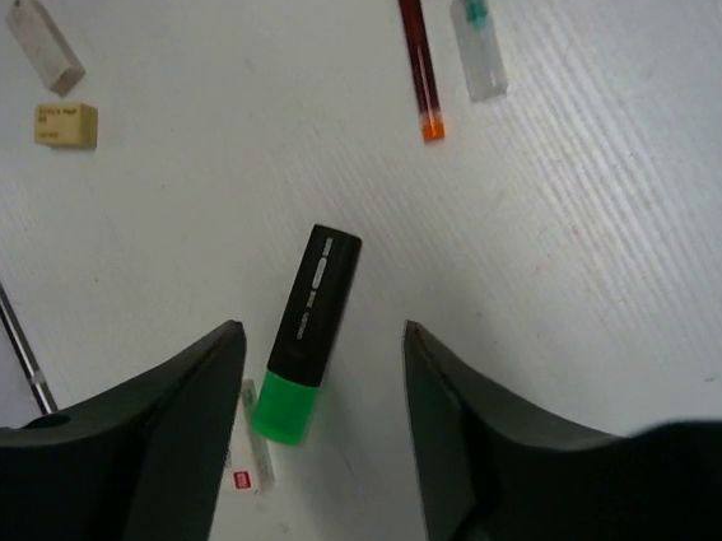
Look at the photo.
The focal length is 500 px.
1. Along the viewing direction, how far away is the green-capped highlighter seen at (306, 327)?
about 9.1 inches
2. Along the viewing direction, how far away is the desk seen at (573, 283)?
about 8.2 inches
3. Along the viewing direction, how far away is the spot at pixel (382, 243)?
about 9.1 inches
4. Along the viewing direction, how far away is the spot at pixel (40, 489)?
about 2.0 inches
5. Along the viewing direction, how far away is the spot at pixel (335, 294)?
about 9.0 inches
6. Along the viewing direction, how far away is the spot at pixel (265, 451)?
about 9.9 inches
